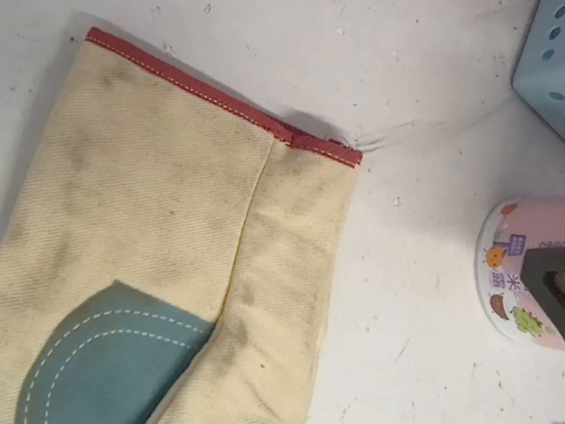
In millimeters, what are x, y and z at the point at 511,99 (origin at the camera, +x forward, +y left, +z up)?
(326, -133, 63)

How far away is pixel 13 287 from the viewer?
195 mm

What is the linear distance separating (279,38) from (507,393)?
0.214 meters

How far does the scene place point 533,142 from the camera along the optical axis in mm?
334

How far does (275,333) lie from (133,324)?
5.6 cm

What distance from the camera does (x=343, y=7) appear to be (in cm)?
27.1

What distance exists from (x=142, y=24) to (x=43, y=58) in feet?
0.134

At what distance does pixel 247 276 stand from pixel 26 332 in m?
0.080

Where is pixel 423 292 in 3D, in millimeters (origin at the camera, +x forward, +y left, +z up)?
(292, -70, -36)

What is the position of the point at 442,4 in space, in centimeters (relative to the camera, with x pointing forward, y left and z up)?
(30.1, -8.8, 10.8)

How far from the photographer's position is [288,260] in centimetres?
24.0

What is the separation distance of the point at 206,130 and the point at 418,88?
0.410ft

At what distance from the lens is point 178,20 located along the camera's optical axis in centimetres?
23.1

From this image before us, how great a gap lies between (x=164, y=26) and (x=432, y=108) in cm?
14.7

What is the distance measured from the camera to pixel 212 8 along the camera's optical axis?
0.239 m

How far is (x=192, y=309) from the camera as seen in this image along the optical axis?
0.734 ft

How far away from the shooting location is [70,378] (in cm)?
20.3

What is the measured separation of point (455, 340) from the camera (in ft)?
0.992
